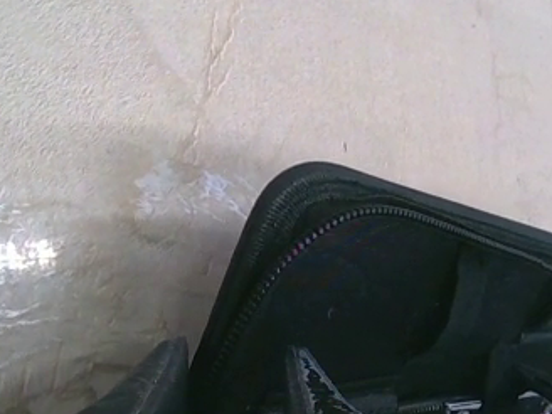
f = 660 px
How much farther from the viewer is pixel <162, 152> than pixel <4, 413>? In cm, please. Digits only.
4.0

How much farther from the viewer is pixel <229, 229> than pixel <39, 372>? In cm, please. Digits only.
4.5

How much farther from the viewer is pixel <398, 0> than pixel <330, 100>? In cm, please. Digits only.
3.8

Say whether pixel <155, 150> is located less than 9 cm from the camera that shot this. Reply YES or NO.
NO

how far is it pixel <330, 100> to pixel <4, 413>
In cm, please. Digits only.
14.7

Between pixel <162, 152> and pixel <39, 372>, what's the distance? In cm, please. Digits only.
6.7

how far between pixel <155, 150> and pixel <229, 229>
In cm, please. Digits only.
3.2

